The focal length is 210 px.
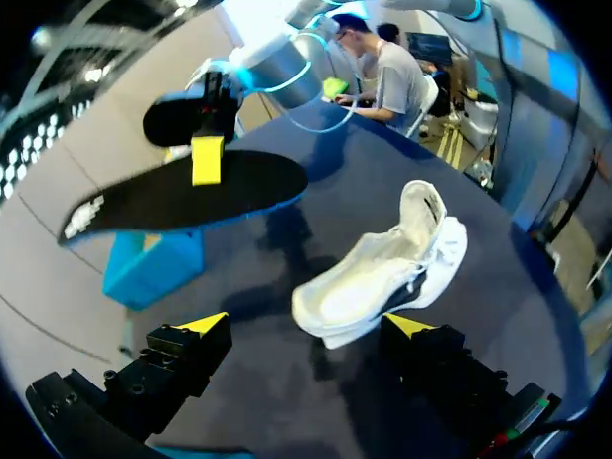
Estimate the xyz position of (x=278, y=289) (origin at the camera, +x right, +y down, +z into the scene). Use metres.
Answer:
(-0.049, 0.108, 0.365)

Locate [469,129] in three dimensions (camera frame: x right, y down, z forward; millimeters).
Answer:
(1525, -957, 1356)

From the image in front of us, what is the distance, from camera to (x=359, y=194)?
17.47 inches

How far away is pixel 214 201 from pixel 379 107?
3.448ft

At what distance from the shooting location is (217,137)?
14.1 centimetres

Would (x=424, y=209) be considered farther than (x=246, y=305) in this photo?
No

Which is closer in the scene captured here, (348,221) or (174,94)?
(174,94)

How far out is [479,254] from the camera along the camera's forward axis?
0.903 ft

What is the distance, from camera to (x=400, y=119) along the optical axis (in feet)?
2.925

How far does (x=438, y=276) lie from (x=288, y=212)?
1.112ft

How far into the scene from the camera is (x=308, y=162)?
575 mm

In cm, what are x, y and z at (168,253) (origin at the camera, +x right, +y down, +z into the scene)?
(-28.8, 4.8, 37.1)

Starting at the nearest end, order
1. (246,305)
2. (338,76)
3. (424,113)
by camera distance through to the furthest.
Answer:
(246,305) → (424,113) → (338,76)

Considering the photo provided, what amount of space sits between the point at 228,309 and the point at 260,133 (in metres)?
0.740

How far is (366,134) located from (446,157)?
1391mm

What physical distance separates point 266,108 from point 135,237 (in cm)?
192.7

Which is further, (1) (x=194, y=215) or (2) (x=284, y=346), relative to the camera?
(2) (x=284, y=346)

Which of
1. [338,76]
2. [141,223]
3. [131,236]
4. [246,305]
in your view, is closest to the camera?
[141,223]

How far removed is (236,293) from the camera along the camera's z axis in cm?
38.6

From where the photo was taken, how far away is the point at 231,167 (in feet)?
0.512

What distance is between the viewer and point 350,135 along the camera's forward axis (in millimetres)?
604

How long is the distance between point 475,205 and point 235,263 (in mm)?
528

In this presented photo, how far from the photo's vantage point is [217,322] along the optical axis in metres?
0.086
